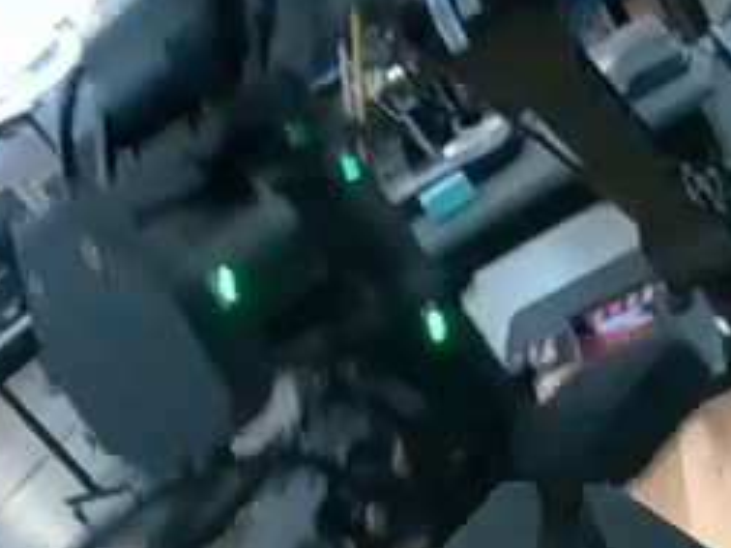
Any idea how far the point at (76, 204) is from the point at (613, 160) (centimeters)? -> 42.0 cm
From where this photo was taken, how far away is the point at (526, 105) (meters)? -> That's 0.556 m.
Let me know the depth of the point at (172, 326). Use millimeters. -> Depth: 246 mm.
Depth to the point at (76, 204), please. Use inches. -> 10.0 in, roughly.
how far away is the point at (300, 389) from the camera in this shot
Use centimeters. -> I'd estimate 27.7 cm.
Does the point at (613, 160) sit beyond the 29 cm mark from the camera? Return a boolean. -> true
